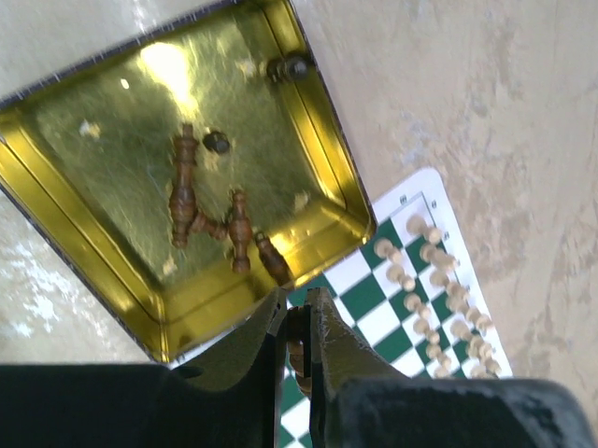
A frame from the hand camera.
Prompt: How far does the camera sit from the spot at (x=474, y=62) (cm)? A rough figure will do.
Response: About 32 cm.

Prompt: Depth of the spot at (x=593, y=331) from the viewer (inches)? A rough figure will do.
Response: 21 in or so.

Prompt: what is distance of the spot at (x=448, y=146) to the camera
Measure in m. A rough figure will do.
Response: Looks like 0.34 m.

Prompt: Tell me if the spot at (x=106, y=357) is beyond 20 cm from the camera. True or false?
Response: true

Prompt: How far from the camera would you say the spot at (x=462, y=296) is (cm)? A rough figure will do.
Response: Looks like 40 cm.

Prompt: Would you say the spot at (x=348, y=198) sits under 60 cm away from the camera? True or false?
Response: true

